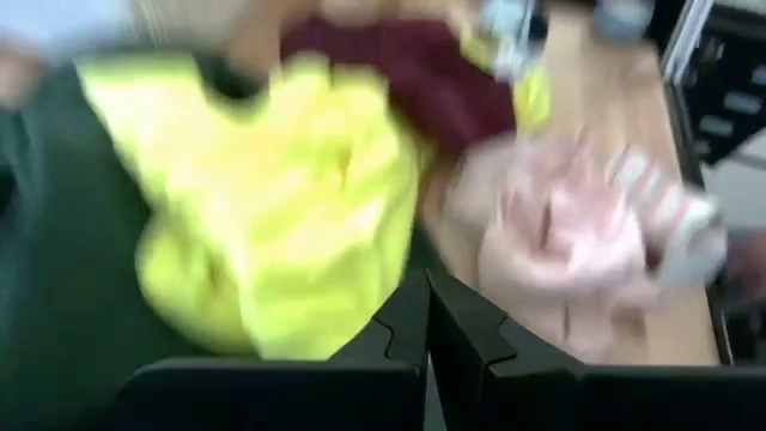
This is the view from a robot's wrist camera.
Operator: From the jaws, how far left or right is the yellow garment at (278,178) in centimeters? Number only. Count right as positive.
Robot: -6.9
Operator: Seen from my wrist camera, is the yellow garment at (278,178) above or below my line, and how far in centimeters? Number only. Use signs: + is down.
Robot: -0.4
Operator: How much further along its pointing direction must the tool tip go to reach the level of the yellow garment at (278,178) in centimeters? Number only.
Robot: 10.9
